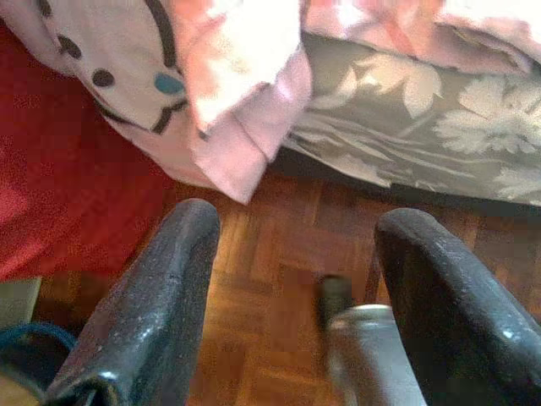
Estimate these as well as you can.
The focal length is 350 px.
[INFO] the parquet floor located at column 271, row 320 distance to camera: 30.0 inches.
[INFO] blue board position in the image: Blue board not found.
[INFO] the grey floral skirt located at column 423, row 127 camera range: 12.0 inches.
